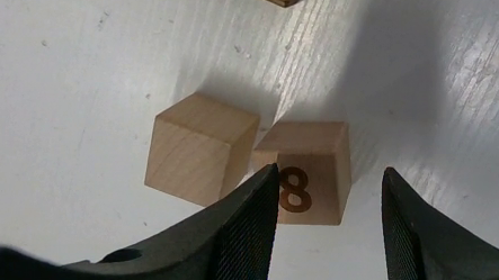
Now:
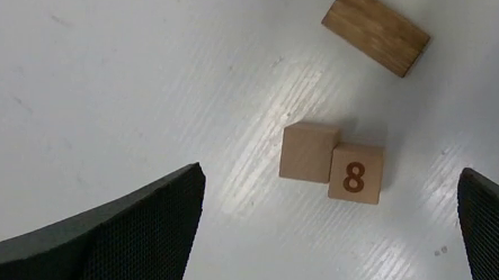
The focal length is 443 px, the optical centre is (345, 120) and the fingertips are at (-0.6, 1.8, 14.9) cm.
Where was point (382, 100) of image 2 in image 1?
[275, 46]
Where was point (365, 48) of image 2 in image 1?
out of view
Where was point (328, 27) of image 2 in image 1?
out of view
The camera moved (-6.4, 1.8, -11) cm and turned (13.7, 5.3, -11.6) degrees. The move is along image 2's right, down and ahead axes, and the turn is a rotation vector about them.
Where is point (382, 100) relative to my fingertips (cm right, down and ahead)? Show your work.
Match in image 1: (275, 46)
Lens distortion: small
Without the rotation = (275, 46) rotated by (-13.7, -5.3, 11.6) degrees = (239, 135)
Parallax in x = 239 − 382 = -143 px
Pixels from centre = 239 − 345 = -106 px
Depth = (focal length × move right − pixels from centre × move ahead) ÷ parallax = (443 × (-6.4) − (-106) × (-11)) ÷ (-143) = (-2835.2 − 1166) ÷ (-143) = -4001.2 ÷ (-143) = 28.0 cm
Right of the camera = (x − centre x) × depth ÷ focal length = (382 − 345) × 28.0 ÷ 443 = 2.3 cm
Down from the camera = (y − centre y) × depth ÷ focal length = (100 − 120) × 28.0 ÷ 443 = -1.3 cm
Offset = (right, down, depth) − fingertips = (2.3, -1.3, 28.0) − (-0.6, 1.8, 14.9) = (2.9, -3.1, 13.1) cm
Between the fingers? no
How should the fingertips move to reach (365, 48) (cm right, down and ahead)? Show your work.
Match in image 1: out of view, so can't triangulate
Estimated depth ≈ 26.3 cm
Right of the camera = (x − centre x) × depth ÷ focal length = (365 − 345) × 26.3 ÷ 443 = 1.2 cm
Down from the camera = (y − centre y) × depth ÷ focal length = (48 − 120) × 26.3 ÷ 443 = -4.3 cm
Offset = (right, down, depth) − fingertips = (1.2, -4.3, 26.3) − (-0.6, 1.8, 14.9) = (1.8, -6.1, 11.4) cm
Between the fingers? no
